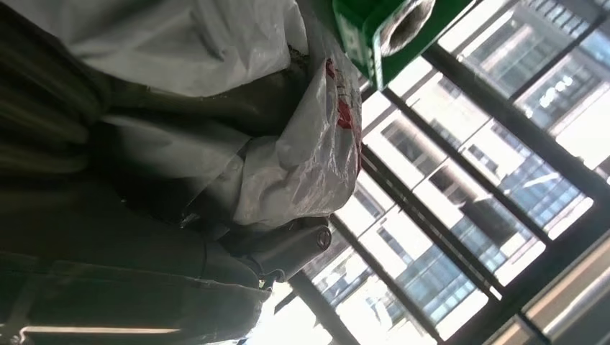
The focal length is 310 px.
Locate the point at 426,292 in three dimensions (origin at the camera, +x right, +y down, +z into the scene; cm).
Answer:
(101.0, 95.7, 254.7)

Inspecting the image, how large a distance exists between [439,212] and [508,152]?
795 mm

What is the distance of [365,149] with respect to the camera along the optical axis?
9.374 feet

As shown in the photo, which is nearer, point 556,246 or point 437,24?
point 437,24

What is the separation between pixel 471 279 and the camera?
8.152 feet

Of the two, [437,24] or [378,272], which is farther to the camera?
[378,272]

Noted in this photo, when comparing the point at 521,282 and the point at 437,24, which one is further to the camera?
the point at 521,282

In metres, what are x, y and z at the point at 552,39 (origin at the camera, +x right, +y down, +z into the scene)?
(2.161, -1.196, 2.662)

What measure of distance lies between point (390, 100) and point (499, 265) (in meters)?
1.683

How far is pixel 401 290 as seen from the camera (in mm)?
2582

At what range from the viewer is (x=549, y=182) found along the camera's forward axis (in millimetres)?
2532

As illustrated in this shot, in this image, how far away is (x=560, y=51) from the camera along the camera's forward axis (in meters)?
2.633

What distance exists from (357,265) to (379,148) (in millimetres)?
1072

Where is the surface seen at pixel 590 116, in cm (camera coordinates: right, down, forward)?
(232.6, -49.2, 248.6)

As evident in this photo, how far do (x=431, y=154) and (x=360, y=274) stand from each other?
1.246 meters

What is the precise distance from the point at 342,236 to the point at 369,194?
457 mm

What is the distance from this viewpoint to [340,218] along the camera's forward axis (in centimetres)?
281.1

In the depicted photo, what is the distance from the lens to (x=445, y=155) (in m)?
2.751

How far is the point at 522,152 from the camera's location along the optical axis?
2647mm

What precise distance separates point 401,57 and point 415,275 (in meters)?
2.297

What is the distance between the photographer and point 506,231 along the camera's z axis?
2.531 metres
